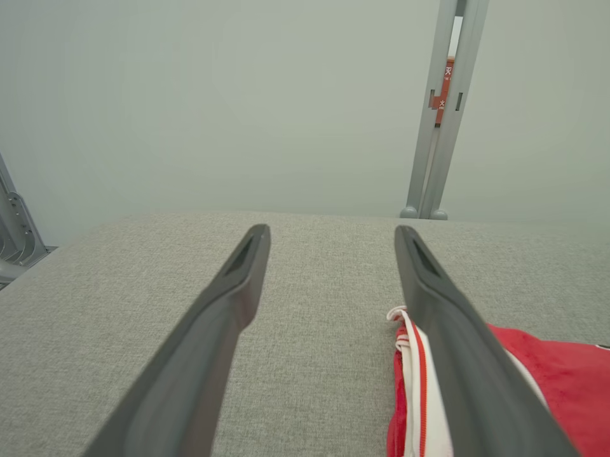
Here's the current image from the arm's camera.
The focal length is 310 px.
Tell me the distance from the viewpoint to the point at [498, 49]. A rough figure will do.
Maybe 53 centimeters.

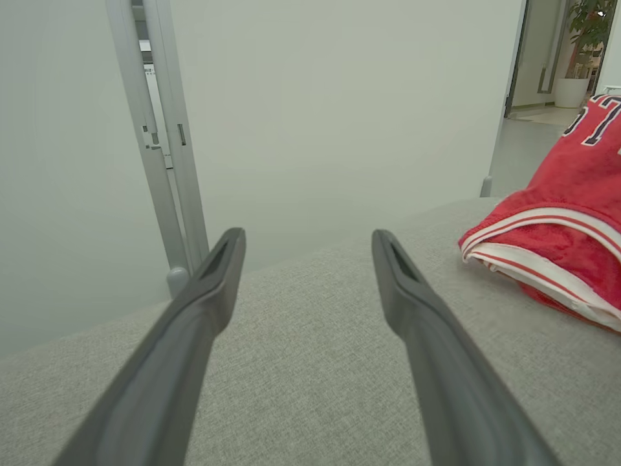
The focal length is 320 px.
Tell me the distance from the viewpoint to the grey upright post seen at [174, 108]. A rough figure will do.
Maybe 49 centimeters.

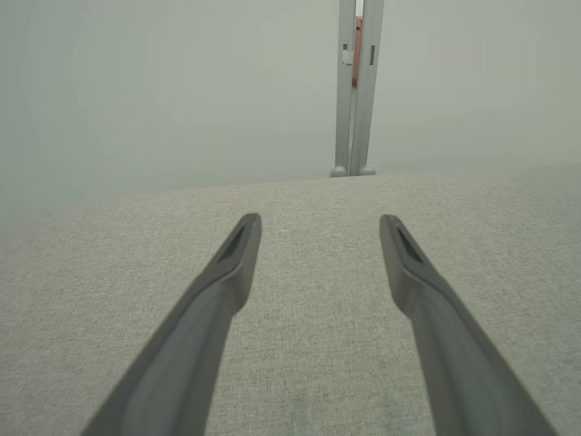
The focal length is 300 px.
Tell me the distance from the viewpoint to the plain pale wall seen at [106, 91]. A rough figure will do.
Maybe 58 centimeters.

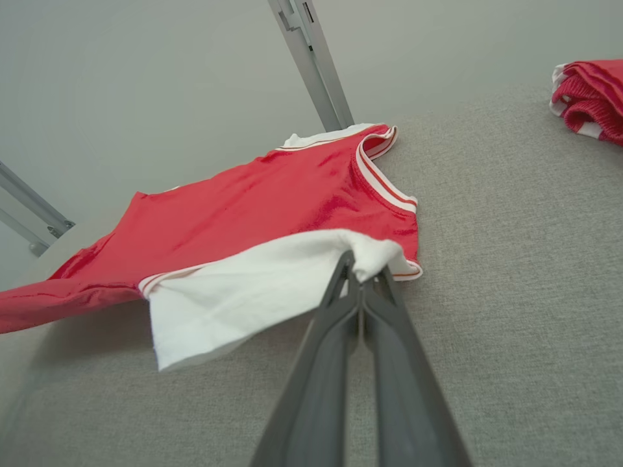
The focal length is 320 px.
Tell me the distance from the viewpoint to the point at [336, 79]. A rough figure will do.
Maybe 68 centimeters.

